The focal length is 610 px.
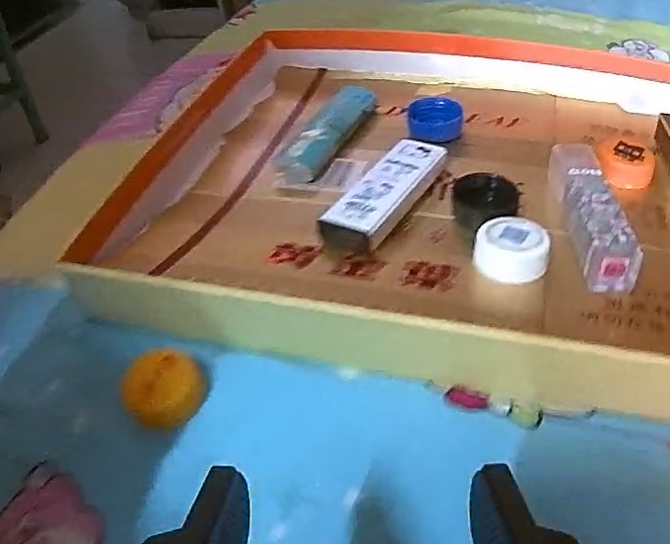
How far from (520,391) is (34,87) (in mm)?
2117

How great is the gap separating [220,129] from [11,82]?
1.41 m

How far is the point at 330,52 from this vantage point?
37.4 cm

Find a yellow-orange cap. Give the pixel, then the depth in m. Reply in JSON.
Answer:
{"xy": [162, 387], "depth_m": 0.207}

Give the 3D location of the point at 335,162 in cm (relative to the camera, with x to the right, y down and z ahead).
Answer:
(0.0, -5.6, 30.8)

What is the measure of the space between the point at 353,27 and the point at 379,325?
340 millimetres

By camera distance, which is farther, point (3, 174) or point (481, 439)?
point (3, 174)

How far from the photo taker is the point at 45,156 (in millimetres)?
1470

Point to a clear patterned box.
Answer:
(603, 231)

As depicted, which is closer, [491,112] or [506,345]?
[506,345]

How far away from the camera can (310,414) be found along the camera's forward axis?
0.20 meters

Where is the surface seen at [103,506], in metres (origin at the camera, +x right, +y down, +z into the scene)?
(-0.081, 0.079, 0.186)

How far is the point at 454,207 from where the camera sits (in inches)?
10.30

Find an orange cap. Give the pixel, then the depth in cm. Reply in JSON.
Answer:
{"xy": [626, 161], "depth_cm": 26.5}

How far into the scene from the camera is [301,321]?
0.20 m

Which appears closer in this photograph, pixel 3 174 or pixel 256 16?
pixel 256 16

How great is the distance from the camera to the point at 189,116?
0.31 meters

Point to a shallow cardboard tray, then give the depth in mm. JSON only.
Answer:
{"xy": [430, 337], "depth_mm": 188}

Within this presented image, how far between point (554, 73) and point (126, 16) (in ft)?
7.77

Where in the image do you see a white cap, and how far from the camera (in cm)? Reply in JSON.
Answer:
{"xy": [511, 246], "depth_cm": 22.5}

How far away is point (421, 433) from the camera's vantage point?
0.19 metres

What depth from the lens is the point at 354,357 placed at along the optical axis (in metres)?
0.21
